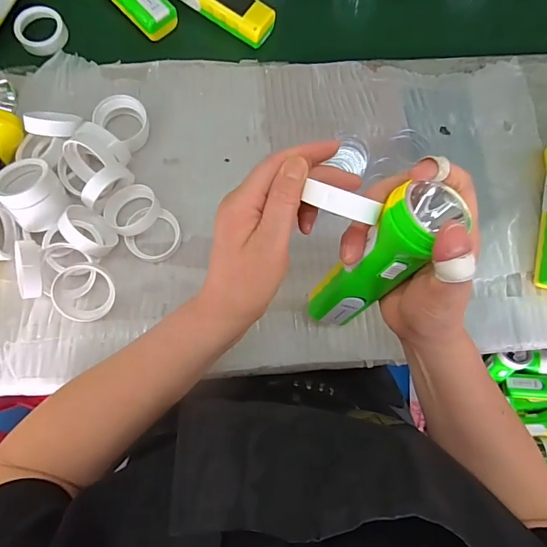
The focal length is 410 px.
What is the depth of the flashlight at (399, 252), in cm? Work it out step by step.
Opposite edges: (307, 313), (455, 191)
Physical size ≈ 14.3 cm
Size in the image = sqrt((455 - 307)^2 + (313 - 191)^2) = 192 px
Distance from the camera = focal length * physical size / size in the image = 410 * 14.3 / 192 = 30.5 cm
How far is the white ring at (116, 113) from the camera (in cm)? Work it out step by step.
Opposite edges: (98, 103), (146, 142)
Physical size ≈ 6.4 cm
Size in the image = sqrt((146 - 98)^2 + (142 - 103)^2) = 62 px
Distance from the camera = focal length * physical size / size in the image = 410 * 6.4 / 62 = 42.3 cm
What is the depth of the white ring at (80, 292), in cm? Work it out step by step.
Opposite edges: (49, 293), (115, 293)
Physical size ≈ 6.3 cm
Size in the image = 115 - 49 = 66 px
Distance from the camera = focal length * physical size / size in the image = 410 * 6.3 / 66 = 39.1 cm
